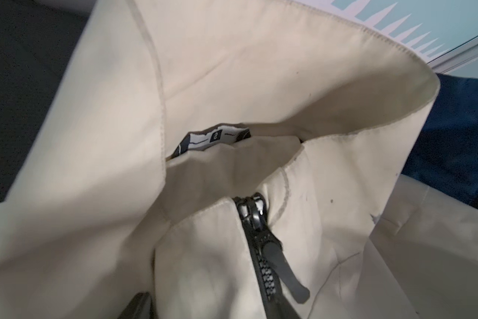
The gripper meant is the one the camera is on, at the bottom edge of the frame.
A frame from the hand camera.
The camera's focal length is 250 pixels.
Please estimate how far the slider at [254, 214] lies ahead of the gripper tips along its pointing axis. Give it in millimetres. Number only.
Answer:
36
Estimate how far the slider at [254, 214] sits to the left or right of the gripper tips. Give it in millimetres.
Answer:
right by 22
